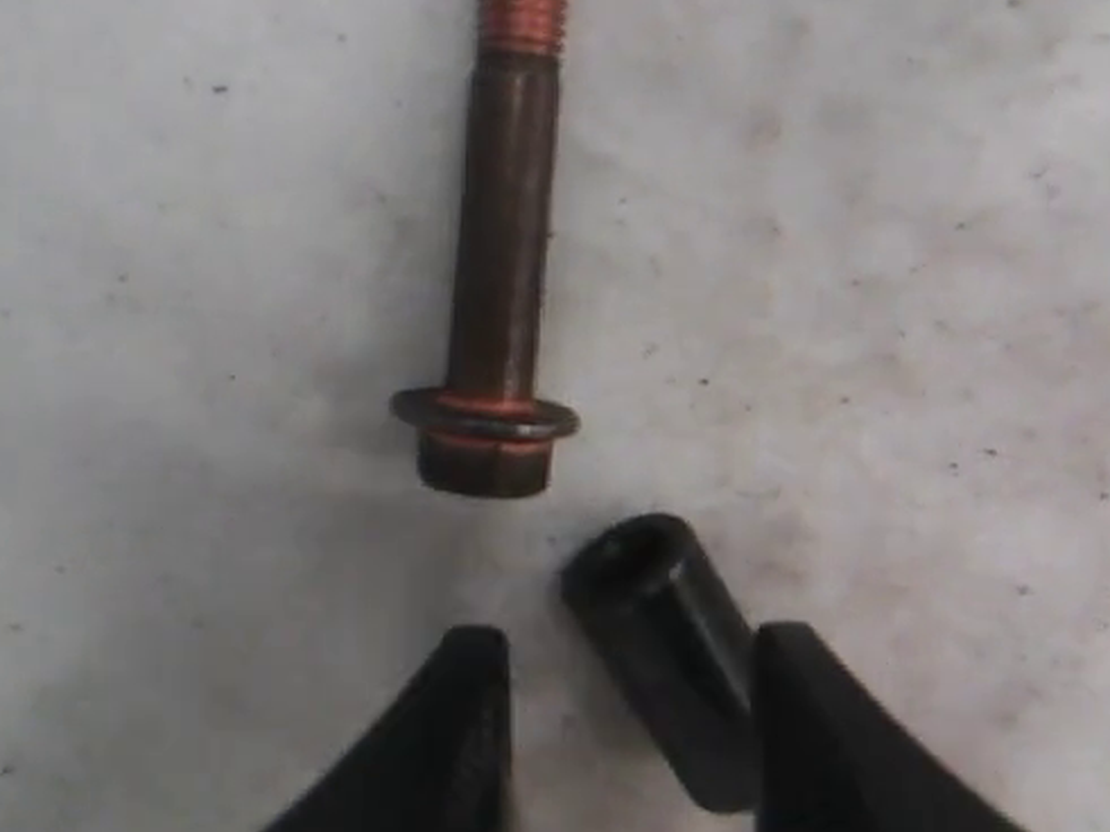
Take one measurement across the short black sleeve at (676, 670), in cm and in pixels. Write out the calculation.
Physical span ≈ 1.7 cm
Edges: (630, 700), (749, 626)
Apparent span = √((749 − 630)² + (700 − 626)²) = 140 px
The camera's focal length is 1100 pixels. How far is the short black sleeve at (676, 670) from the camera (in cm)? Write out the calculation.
Distance = focal length × physical span ÷ apparent span = 1100 × 1.7 ÷ 140 = 13.4 cm
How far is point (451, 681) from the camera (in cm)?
9.9
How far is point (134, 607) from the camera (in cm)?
11.9
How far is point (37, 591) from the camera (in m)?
0.115
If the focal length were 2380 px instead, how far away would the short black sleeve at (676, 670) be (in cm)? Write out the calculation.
Distance = focal length × physical span ÷ apparent span = 2380 × 1.7 ÷ 140 = 28.9 cm
